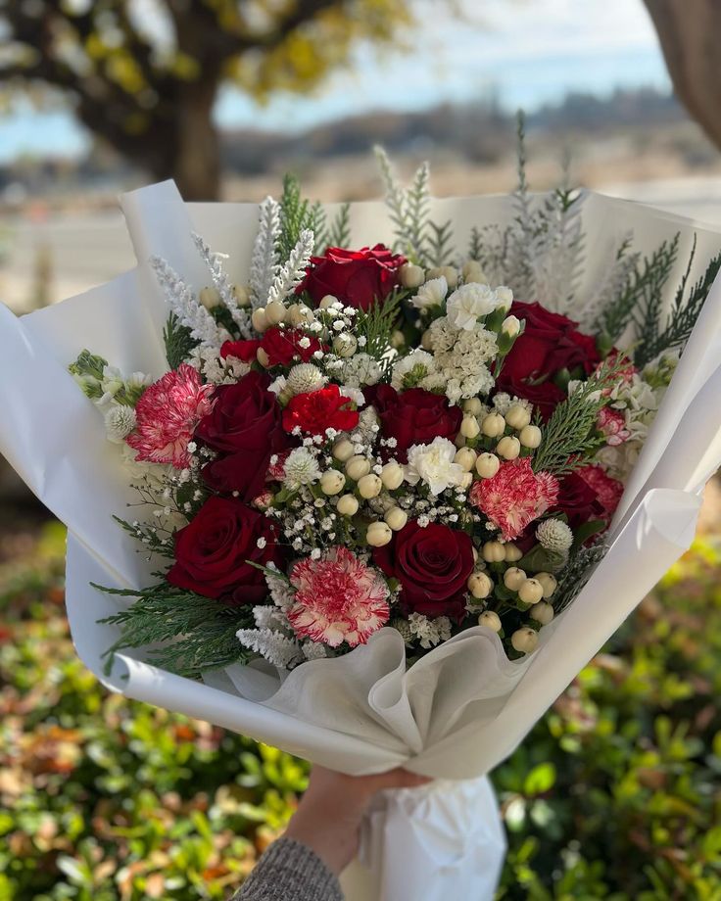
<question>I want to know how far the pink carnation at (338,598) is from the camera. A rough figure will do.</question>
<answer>0.77 m</answer>
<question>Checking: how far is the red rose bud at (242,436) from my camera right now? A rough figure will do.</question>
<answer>0.77 m</answer>
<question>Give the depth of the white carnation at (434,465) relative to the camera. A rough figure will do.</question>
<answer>0.77 m</answer>
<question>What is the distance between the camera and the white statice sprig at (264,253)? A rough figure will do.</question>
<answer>0.85 m</answer>
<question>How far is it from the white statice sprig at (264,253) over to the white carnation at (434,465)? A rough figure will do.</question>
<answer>0.20 m</answer>
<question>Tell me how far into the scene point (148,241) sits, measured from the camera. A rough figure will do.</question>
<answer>0.88 m</answer>
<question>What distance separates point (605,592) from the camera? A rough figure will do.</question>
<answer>0.72 m</answer>
